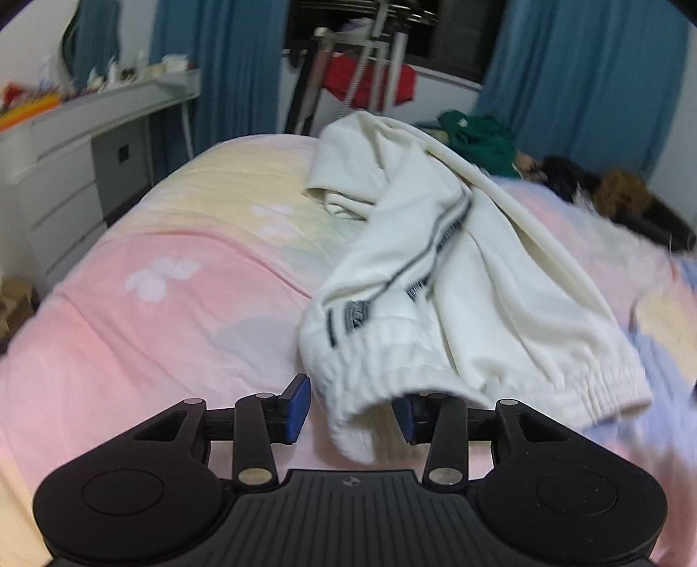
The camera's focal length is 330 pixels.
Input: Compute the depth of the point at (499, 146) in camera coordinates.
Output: 1.330 m
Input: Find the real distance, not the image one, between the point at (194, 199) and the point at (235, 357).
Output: 0.287 m
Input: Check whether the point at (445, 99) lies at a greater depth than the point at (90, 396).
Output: yes
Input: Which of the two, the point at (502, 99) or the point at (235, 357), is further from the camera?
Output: the point at (502, 99)
